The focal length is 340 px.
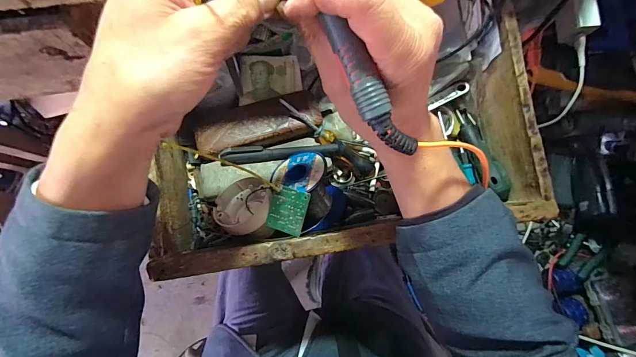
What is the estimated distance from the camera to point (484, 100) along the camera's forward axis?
16.01 inches

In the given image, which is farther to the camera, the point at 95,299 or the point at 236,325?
the point at 236,325

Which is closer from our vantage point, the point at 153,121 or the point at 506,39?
the point at 153,121

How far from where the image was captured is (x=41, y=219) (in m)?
0.185

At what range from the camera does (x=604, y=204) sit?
530mm

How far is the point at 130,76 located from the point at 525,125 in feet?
1.156

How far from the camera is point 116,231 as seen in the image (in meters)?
0.212

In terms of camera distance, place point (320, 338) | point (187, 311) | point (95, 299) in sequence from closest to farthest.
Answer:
point (95, 299) → point (320, 338) → point (187, 311)

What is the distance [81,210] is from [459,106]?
15.88 inches

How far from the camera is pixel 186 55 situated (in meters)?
0.178

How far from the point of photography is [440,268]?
275mm

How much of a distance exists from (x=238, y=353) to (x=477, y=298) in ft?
1.119

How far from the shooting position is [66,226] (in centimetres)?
18.9

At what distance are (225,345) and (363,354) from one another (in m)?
0.197

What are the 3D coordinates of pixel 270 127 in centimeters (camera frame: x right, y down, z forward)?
(-5.5, -5.9, 39.4)

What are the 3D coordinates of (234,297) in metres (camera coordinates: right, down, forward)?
(-0.128, 0.184, 0.528)

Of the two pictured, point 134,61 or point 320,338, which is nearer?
point 134,61

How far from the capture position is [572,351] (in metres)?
0.273

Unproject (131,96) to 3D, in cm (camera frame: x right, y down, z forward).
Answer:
(-9.2, -4.1, 17.0)

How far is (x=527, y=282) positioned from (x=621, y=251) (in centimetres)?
44.7

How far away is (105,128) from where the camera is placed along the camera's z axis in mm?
173

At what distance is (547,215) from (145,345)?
3.486 feet

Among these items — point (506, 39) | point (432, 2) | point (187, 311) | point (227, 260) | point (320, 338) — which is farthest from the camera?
point (187, 311)
